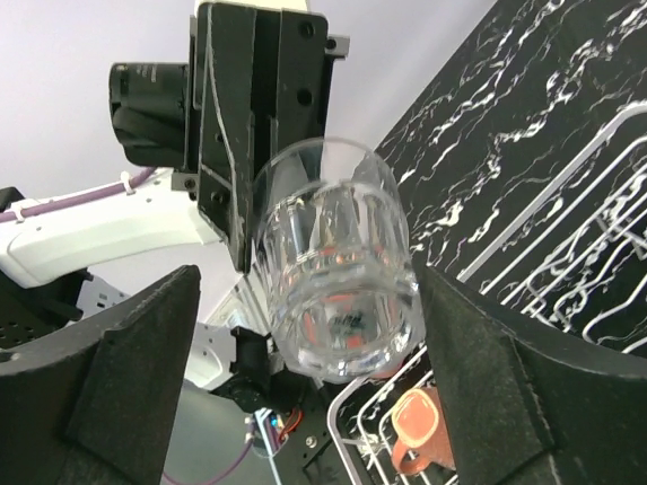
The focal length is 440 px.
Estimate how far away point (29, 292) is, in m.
0.392
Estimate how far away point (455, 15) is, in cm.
79.1
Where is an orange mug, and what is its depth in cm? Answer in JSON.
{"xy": [418, 422], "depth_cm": 36.3}
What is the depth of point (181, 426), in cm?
79.9
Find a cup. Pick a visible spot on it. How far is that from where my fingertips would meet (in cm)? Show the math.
Where the fingertips would meet: at (306, 276), depth ~ 14.9 cm
Cup: at (335, 275), depth ~ 13.2 cm
Forward = object depth - fingertip depth = 13.2 - 14.9 = -1.7 cm
Right of the fingertips ~ 0.9 cm
Down from the fingertips ~ -0.2 cm
Distance = sqrt(forward**2 + right**2 + down**2) = sqrt((-1.7)**2 + 0.9**2 + (-0.2)**2) = 1.9 cm
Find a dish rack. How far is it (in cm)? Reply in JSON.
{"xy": [579, 267], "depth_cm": 44.3}
